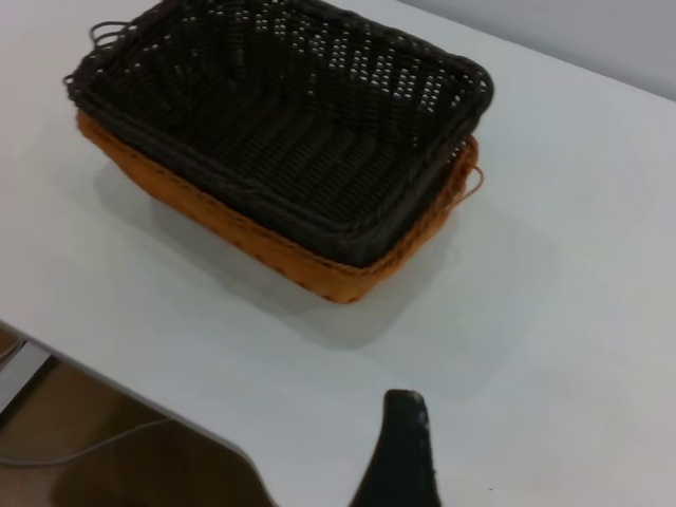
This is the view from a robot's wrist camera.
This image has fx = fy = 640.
What's the depth of the surface at (283, 302) in this frame? Answer in a sentence. From the viewpoint of this photo, the surface at (283, 302) is 54.6 cm away.
Assess if the surface at (655, 414) is at a larger distance from the camera than the surface at (551, 216). nope
Can you estimate how far the surface at (655, 414) is from the surface at (551, 216)? Answer in a sentence. As the crow flies, the surface at (551, 216) to the surface at (655, 414) is 19.9 cm.
